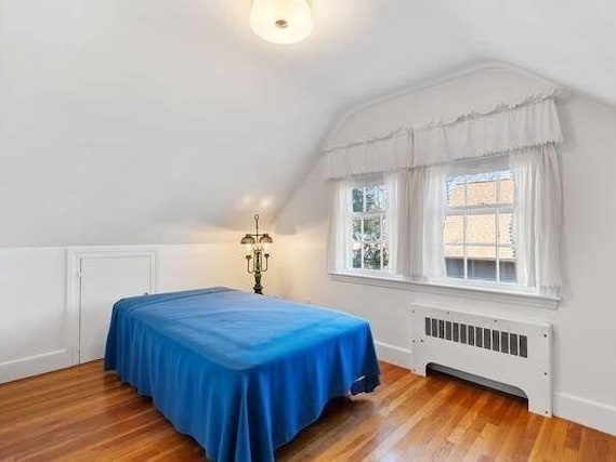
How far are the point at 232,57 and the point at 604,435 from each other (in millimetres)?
3406

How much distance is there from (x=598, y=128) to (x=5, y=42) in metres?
3.42

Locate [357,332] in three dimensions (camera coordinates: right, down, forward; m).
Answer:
(0.34, 0.70, 2.24)

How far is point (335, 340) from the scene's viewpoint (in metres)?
2.08

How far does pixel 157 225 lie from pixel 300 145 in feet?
5.54

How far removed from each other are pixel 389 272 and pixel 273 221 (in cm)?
184

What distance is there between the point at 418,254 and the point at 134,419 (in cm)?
238

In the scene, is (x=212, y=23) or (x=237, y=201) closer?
(x=212, y=23)

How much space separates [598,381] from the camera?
198 centimetres

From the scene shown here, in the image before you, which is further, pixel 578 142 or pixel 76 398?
pixel 76 398

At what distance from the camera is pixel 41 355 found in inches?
114

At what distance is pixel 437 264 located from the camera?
273 centimetres

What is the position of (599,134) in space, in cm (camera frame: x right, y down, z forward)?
(181, -60, 198)

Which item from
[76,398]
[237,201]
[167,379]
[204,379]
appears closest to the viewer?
[204,379]

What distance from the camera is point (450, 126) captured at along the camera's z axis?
2585mm

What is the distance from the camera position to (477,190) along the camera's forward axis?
2.59m

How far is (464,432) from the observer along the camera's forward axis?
6.47 ft

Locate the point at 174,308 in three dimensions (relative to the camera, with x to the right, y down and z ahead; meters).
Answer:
(-1.02, 0.60, 2.57)

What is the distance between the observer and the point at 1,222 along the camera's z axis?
2579 mm

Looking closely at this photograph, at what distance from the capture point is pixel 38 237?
2.82 metres

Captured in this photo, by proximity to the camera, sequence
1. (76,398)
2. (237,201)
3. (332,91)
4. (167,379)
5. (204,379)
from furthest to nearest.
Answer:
(237,201), (332,91), (76,398), (167,379), (204,379)

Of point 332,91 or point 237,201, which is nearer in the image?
point 332,91

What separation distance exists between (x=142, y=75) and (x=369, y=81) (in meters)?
1.73
